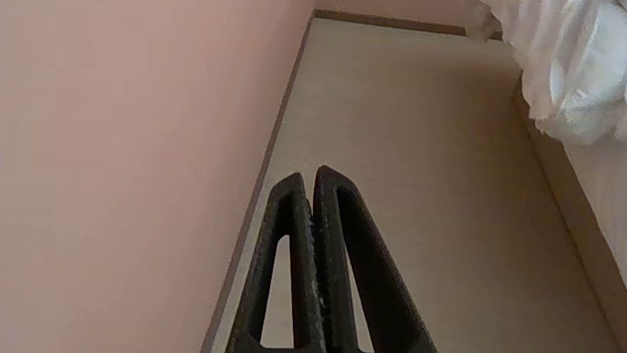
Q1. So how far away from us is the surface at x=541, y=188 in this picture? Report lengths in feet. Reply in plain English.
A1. The surface at x=541, y=188 lies at roughly 5.4 ft from the camera.

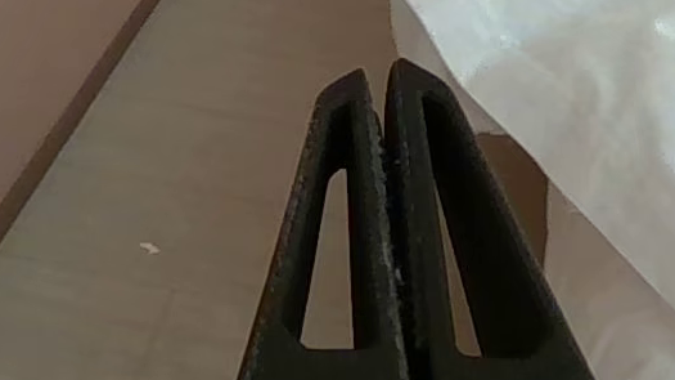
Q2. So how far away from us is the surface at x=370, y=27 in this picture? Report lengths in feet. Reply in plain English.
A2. The surface at x=370, y=27 lies at roughly 5.4 ft from the camera.

